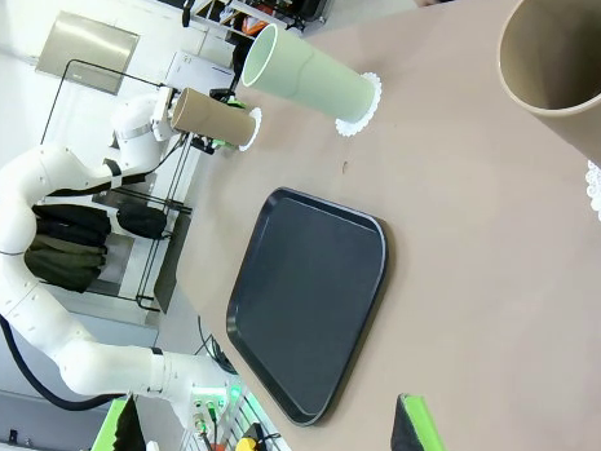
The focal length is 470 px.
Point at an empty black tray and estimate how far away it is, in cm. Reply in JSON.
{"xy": [309, 301], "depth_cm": 60.4}
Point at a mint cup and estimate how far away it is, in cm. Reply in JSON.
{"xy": [309, 78], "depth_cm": 52.8}
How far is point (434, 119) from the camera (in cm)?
46.0
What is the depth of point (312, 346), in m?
0.579
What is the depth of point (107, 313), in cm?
437.7
